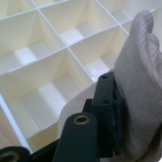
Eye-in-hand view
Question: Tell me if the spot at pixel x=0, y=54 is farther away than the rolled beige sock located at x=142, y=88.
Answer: Yes

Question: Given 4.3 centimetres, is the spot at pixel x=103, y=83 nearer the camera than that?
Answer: No

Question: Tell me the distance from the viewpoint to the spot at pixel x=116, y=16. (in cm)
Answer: 27.2 centimetres

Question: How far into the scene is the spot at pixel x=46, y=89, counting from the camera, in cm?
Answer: 21.7 centimetres

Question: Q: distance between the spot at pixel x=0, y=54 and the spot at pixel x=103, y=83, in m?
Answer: 0.174 metres

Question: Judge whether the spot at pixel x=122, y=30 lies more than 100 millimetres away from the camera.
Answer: Yes

